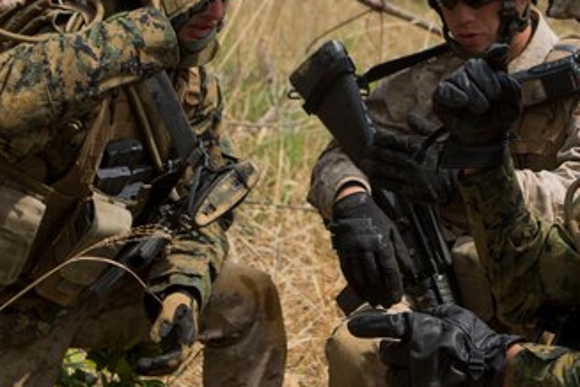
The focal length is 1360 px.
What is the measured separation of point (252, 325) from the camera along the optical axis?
3.87 meters

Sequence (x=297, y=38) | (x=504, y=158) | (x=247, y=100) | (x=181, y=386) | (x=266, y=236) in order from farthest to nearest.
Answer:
1. (x=297, y=38)
2. (x=247, y=100)
3. (x=266, y=236)
4. (x=181, y=386)
5. (x=504, y=158)

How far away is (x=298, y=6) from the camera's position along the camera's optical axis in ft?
27.5

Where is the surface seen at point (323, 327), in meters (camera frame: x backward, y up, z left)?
(-5.18, -0.51, -0.13)

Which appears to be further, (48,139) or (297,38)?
(297,38)

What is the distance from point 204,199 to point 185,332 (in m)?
0.45

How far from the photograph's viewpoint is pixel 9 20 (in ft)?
12.4

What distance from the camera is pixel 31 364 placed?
12.4ft

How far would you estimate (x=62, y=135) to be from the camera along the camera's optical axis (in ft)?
12.0

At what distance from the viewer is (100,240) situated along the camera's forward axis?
353 cm

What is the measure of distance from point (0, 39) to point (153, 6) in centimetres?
46

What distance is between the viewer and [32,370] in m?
3.79

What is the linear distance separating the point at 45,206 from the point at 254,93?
3603 millimetres

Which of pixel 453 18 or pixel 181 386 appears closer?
pixel 453 18

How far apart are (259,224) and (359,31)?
255 centimetres

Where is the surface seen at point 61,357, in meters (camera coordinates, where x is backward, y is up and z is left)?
(-3.83, -0.46, 0.64)

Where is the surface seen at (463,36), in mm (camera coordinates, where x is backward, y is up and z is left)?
(-3758, 435, -481)

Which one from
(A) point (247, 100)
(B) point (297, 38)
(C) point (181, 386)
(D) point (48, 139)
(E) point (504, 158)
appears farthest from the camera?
(B) point (297, 38)

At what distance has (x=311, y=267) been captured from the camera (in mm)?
5617

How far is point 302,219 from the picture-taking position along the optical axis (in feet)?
19.9

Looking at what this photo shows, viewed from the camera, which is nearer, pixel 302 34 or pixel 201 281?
pixel 201 281

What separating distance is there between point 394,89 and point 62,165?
3.25 feet

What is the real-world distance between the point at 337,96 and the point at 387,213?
35 cm
